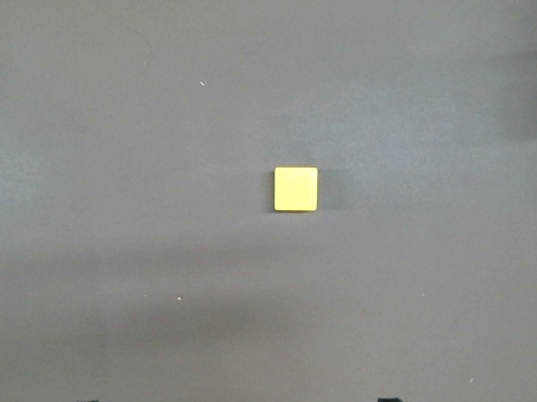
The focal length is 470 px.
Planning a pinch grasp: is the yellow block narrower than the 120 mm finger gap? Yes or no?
Yes.
